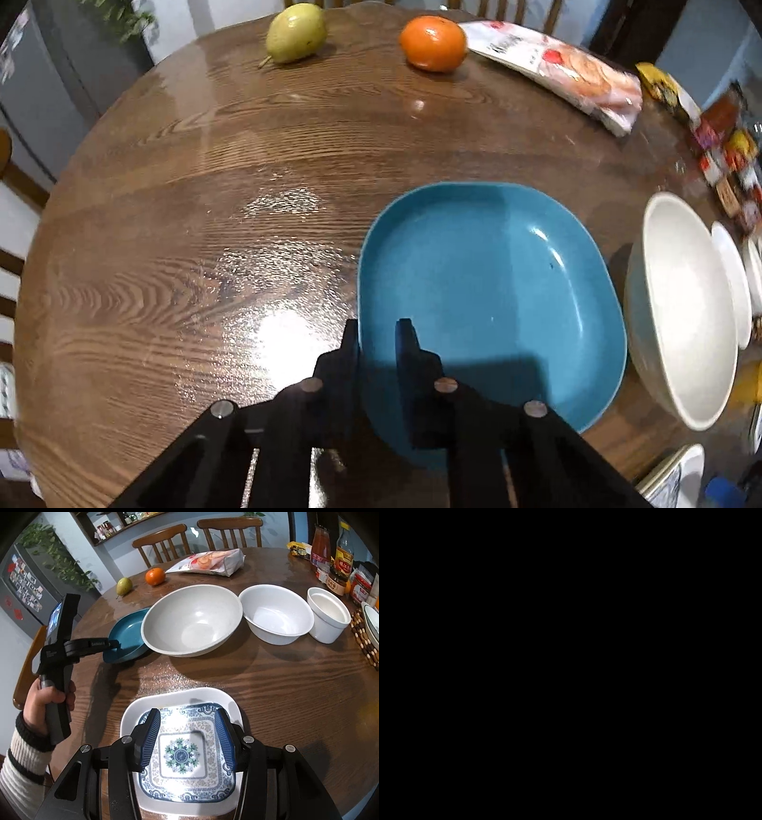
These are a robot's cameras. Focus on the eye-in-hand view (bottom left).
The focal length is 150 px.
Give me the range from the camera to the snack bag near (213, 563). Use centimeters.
Estimated at 27.4cm.
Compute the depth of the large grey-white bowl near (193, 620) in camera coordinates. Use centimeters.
It's about 24.0cm away.
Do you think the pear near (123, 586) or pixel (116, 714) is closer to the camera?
That would be pixel (116, 714).
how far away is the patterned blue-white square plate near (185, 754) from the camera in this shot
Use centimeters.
Around 15.2cm.
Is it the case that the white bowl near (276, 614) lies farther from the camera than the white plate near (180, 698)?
yep
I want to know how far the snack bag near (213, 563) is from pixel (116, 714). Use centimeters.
That's roughly 38.2cm.
